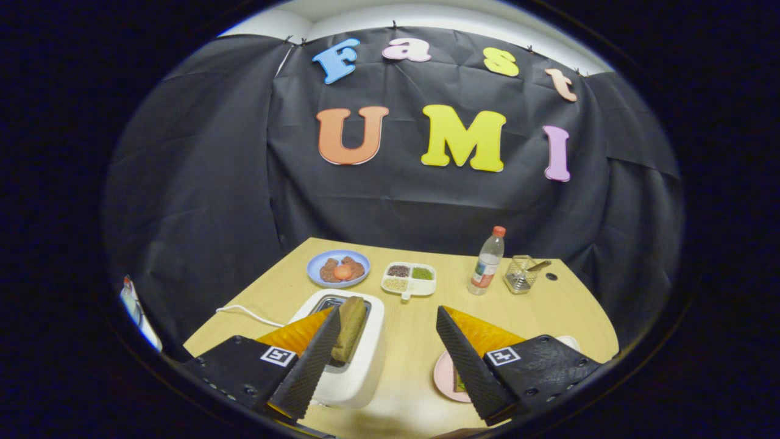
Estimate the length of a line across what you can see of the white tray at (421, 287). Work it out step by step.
True size ~ 15.9 cm
Edge pixels: (382, 278), (435, 285)
Size in the image = sqrt((435 - 382)**2 + (285 - 278)**2) = 53 px
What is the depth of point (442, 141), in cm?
73.4
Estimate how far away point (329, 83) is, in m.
0.647
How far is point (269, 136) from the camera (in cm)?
66.2
